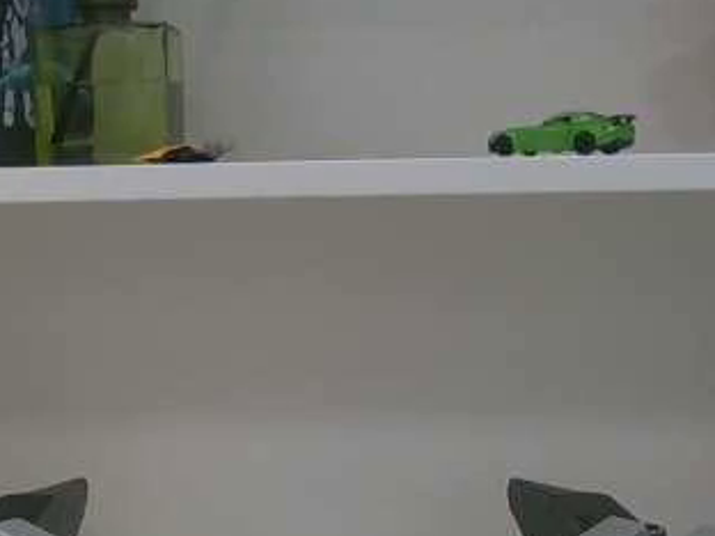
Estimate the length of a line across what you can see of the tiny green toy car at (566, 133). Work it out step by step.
Actual span ≈ 7.9 cm
Opposite edges: (491, 136), (635, 132)
Apparent span = √((635 − 491)² + (136 − 132)²) = 144 px
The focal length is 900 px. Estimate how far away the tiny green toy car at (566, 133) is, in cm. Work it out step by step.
Distance = focal length × actual span / apparent span = 900 × 7.9 / 144 = 49.4 cm
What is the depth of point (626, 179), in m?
0.44
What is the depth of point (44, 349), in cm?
72.6
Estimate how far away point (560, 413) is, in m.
0.70
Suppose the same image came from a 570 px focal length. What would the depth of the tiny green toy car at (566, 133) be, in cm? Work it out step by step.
Distance = focal length × actual span / apparent span = 570 × 7.9 / 144 = 31.3 cm
